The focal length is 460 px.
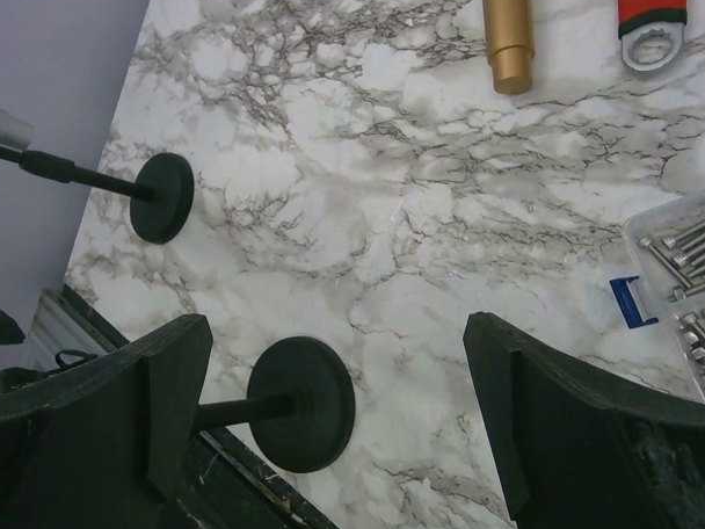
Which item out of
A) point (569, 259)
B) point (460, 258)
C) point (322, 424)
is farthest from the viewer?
point (322, 424)

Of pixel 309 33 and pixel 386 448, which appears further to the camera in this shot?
pixel 309 33

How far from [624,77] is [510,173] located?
0.087 m

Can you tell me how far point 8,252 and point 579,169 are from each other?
0.740m

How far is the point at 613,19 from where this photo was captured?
28.5 cm

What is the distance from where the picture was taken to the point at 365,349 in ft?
1.174

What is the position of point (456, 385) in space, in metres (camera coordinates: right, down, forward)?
(0.071, 0.083, 0.312)

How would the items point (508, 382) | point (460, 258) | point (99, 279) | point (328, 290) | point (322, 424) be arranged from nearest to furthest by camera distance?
point (508, 382)
point (460, 258)
point (322, 424)
point (328, 290)
point (99, 279)

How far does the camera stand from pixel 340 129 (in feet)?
1.327

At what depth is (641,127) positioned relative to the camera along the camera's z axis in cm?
26.8

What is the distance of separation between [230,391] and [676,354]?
361 millimetres

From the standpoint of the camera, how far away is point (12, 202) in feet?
2.082

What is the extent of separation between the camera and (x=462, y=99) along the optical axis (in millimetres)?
339

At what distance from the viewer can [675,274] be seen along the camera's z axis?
0.806ft

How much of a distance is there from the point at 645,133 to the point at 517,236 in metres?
0.094

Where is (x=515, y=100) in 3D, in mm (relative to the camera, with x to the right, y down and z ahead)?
(114, -115, 316)

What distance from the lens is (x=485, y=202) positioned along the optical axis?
0.319 m

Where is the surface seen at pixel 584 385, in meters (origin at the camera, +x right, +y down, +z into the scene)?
(0.043, 0.022, 0.083)

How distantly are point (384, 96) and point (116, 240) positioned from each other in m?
0.418

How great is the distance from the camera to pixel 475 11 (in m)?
0.343

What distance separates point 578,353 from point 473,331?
16.8 cm

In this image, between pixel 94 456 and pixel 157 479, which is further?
pixel 157 479
